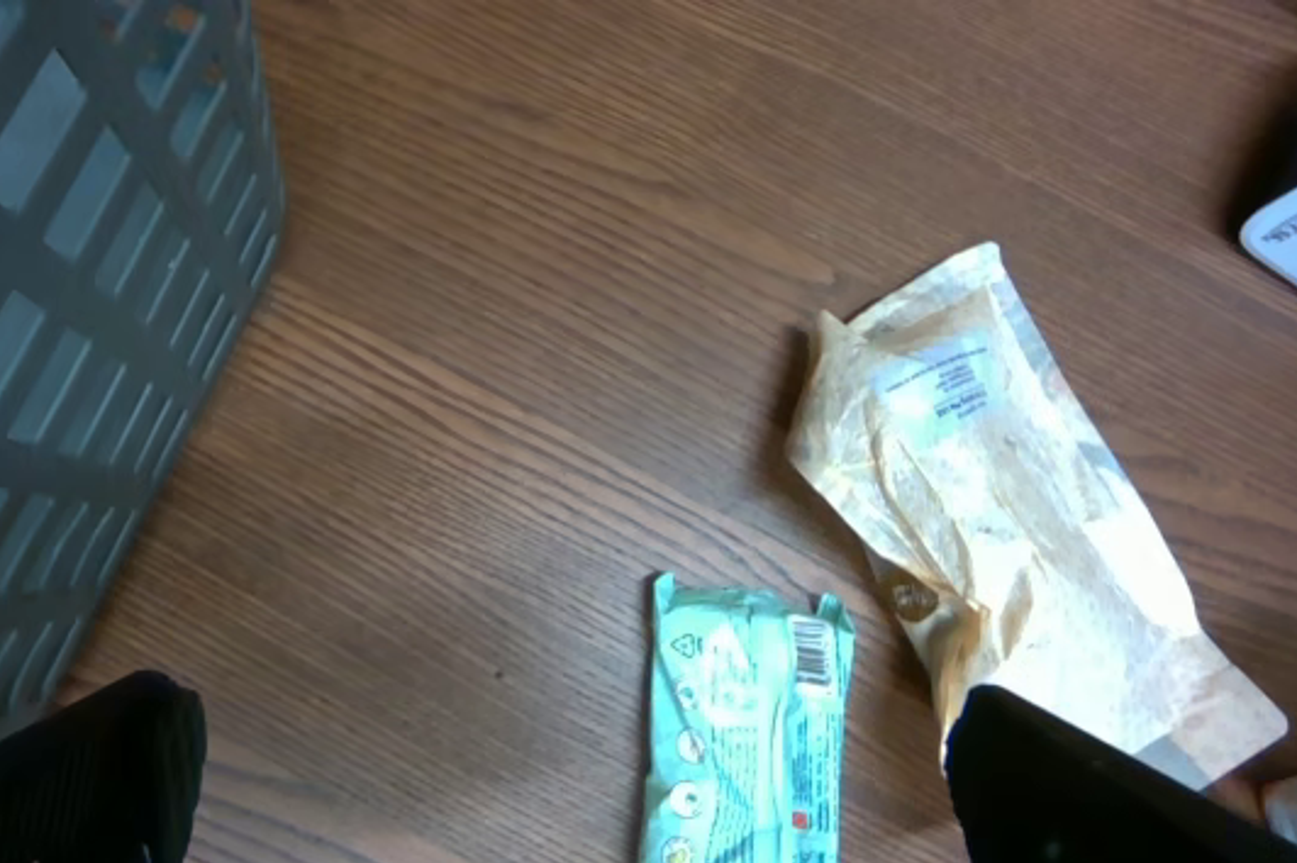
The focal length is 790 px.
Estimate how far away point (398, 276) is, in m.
0.331
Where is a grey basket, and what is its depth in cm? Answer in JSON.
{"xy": [35, 174], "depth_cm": 13.8}
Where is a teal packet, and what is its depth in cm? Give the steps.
Pixel: (749, 674)
Edges: (652, 725), (842, 734)
Apparent size = sqrt((842 - 652)^2 + (734 - 725)^2) = 190 px
True size ≈ 7.0 cm
Distance from the camera = focal length * true size / apparent size = 790 * 7.0 / 190 = 29.1 cm
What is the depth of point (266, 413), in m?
0.315
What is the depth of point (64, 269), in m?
0.160
